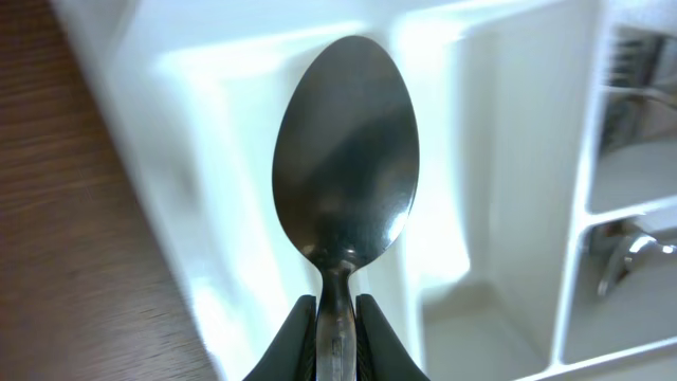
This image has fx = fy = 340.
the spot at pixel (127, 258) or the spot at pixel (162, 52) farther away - the spot at pixel (127, 258)
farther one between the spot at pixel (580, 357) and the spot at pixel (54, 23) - the spot at pixel (580, 357)
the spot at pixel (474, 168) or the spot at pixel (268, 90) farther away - the spot at pixel (474, 168)
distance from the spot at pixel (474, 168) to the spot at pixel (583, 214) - 5 centimeters
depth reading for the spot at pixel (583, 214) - 16 centimeters
